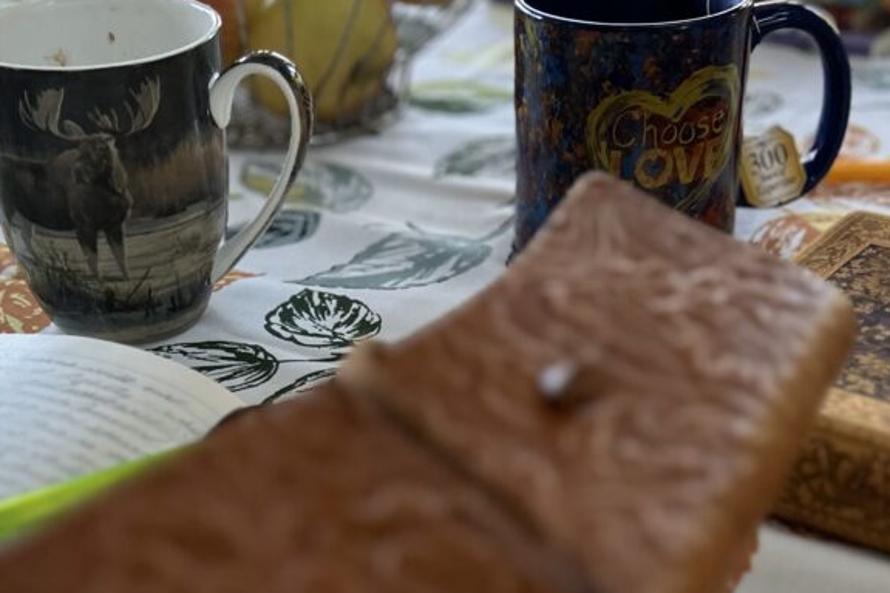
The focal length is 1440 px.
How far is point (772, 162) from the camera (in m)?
0.59
